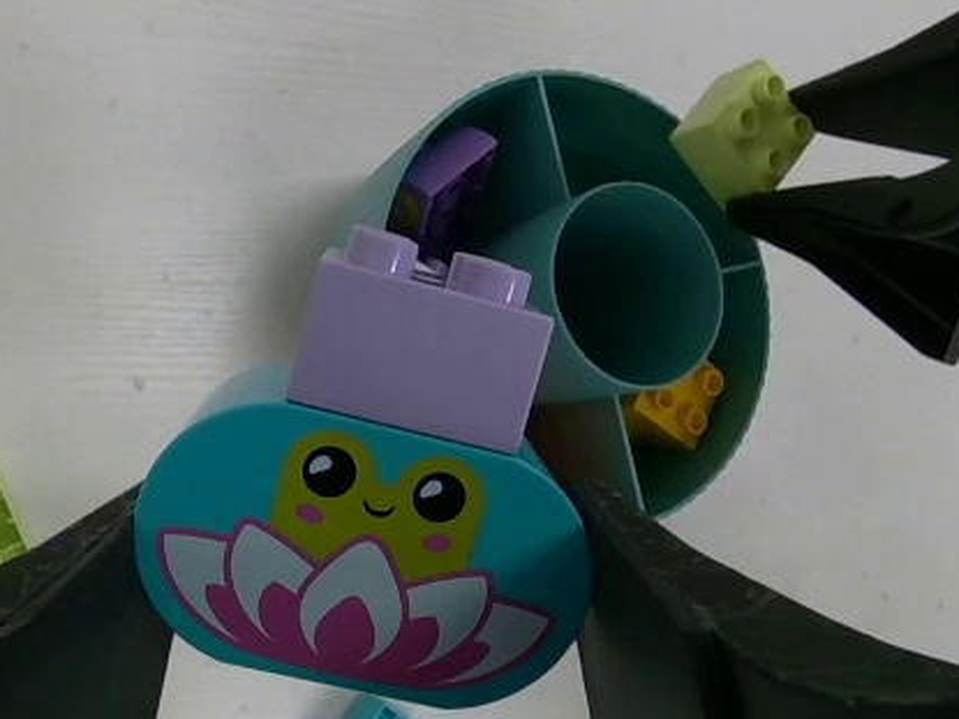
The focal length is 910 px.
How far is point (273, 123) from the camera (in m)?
0.349
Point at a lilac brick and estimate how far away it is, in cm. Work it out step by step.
Pixel: (424, 327)
Edges: (308, 308), (541, 366)
Apparent span = sqrt((541 - 308)**2 + (366 - 308)**2) = 240 px
True span ~ 3.1 cm
Distance from the camera = focal length * true span / apparent span = 910 * 3.1 / 240 = 11.8 cm
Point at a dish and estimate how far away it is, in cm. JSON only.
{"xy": [712, 412], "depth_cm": 32.1}
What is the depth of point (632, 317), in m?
0.308
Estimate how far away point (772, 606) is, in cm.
8.9
